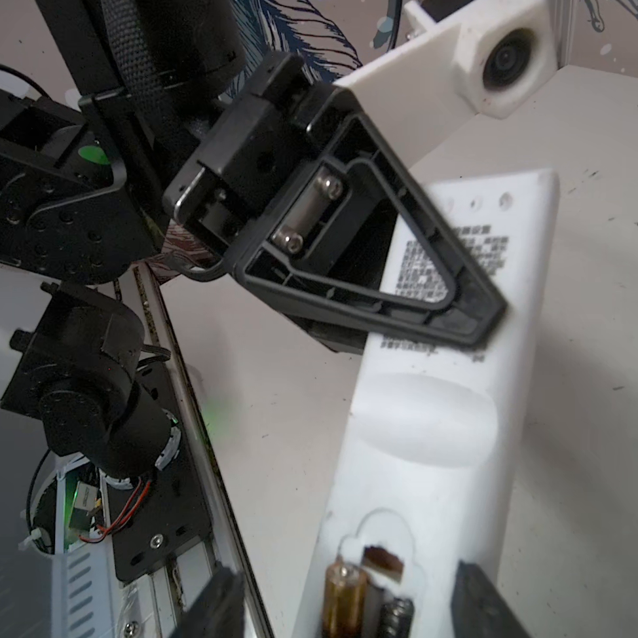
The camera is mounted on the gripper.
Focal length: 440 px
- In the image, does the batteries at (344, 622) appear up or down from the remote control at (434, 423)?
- Down.
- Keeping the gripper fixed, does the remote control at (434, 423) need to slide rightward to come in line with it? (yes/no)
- No.
